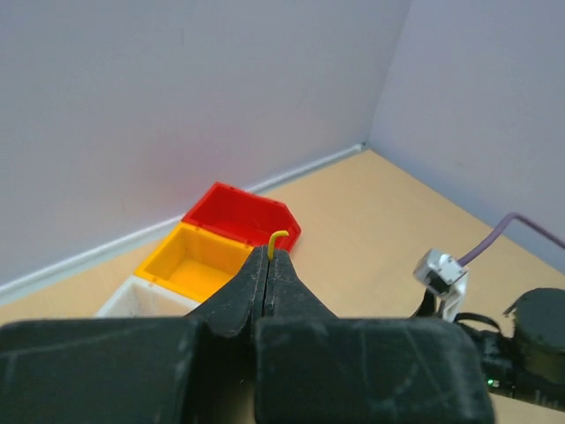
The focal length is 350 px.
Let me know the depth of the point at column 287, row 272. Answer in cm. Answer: 11.2 cm
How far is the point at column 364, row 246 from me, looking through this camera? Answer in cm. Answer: 68.2 cm
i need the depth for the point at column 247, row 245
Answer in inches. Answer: 21.4 in
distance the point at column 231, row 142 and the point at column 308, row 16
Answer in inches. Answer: 10.3 in
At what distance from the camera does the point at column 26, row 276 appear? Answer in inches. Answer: 21.6 in
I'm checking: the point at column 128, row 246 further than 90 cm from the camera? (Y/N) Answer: N
